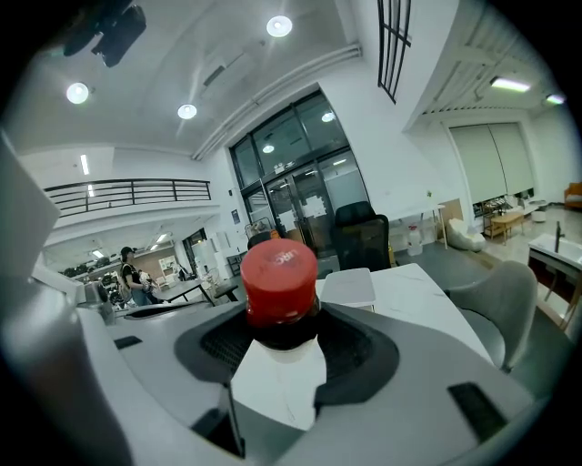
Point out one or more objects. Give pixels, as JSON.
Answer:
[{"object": "cap", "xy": [277, 280]}]

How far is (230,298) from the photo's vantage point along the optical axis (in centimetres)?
113.5

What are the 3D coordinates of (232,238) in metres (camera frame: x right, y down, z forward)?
(-1.904, 0.085, 4.459)

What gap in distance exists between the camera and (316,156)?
9.948 feet

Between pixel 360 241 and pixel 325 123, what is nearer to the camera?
pixel 360 241

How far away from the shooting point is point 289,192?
11.677ft

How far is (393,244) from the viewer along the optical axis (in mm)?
2272

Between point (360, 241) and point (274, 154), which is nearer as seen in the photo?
point (360, 241)

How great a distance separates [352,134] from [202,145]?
451.0cm

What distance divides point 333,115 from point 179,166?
4866mm

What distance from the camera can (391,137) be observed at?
2.081 meters

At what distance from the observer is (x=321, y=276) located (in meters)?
0.950

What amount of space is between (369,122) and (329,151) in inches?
43.99

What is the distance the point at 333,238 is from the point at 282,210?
2.751 metres

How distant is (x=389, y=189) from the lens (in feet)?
7.764

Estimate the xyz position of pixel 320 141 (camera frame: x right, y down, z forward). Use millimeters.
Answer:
(793, -2361, 2980)

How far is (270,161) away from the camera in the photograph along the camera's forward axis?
12.097ft
